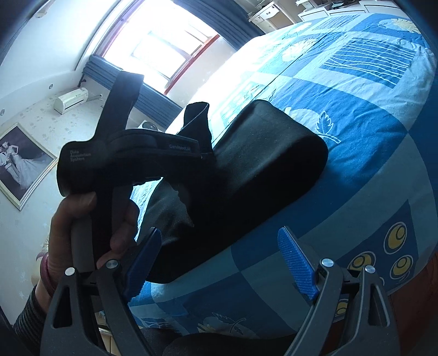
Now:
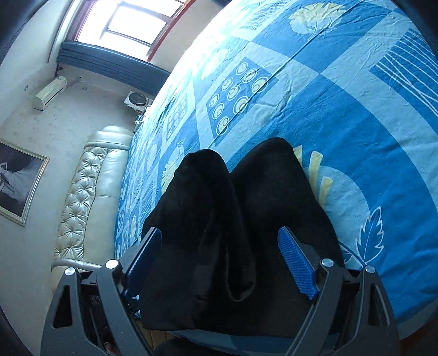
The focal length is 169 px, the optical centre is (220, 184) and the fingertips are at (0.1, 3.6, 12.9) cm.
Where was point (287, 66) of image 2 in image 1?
[275, 79]
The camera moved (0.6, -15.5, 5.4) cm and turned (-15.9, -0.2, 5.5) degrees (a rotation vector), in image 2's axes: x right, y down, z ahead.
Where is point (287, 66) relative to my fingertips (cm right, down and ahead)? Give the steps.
Same point in image 1: (275, 79)
Lens distortion: too large to triangulate
Estimated depth ≈ 17.3 cm
Right of the camera ≈ 9.0 cm
Down from the camera ≈ -15.9 cm
Offset = (right, down, depth) - fingertips = (9.0, -15.9, 17.3) - (0.1, 3.6, 12.9) = (8.9, -19.5, 4.4) cm
Would closing now pinch that exact spot? no
